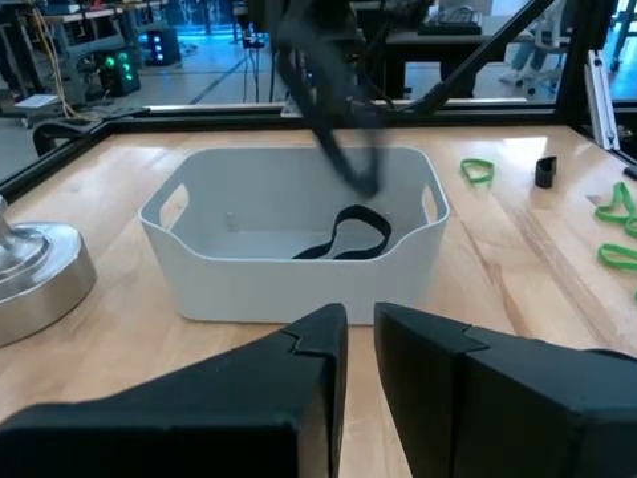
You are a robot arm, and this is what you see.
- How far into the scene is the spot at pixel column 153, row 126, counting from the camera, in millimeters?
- 688mm
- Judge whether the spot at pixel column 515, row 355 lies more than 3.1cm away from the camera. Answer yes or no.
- yes
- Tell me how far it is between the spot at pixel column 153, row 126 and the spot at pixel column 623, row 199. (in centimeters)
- 64.4cm
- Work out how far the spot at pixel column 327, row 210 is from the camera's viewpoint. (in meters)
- 0.385m
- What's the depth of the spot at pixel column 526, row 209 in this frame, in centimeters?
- 42.9cm
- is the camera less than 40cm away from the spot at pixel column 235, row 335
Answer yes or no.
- yes
